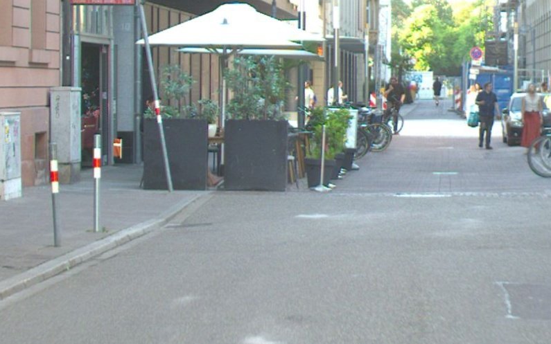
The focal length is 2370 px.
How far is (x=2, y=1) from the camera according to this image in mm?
29759

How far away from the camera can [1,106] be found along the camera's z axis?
29743 mm

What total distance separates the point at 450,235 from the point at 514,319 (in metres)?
8.84

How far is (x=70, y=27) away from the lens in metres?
35.0

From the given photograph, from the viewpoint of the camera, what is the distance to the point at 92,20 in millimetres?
37701

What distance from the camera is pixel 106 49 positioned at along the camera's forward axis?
41.3m

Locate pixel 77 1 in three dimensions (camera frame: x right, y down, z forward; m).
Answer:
(-2.96, -2.53, 35.58)

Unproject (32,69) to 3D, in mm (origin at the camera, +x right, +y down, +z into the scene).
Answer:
(-3261, -1375, 32000)

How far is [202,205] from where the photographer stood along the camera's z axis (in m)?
30.3

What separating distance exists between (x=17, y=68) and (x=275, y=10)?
9.01 metres

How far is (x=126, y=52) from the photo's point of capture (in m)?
41.5

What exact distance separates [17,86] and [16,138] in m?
1.79

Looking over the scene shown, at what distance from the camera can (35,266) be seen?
20310 millimetres

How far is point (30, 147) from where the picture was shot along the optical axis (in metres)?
29.8

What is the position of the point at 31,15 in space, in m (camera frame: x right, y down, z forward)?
(-3.28, -2.09, 31.95)

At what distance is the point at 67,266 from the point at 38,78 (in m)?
12.2
